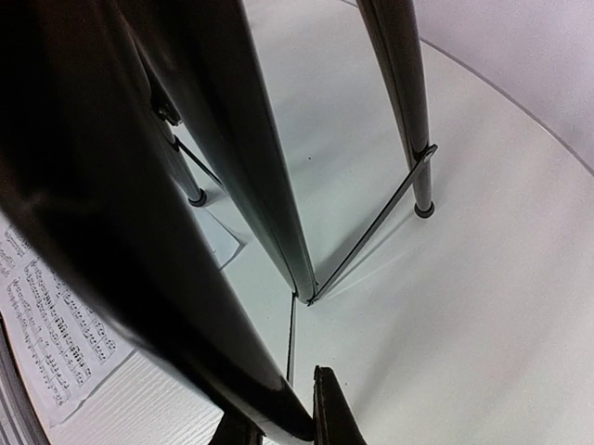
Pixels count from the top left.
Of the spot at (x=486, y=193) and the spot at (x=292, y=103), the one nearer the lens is the spot at (x=486, y=193).
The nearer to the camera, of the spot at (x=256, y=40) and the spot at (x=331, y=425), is the spot at (x=331, y=425).
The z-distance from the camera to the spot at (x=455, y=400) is 22 cm.
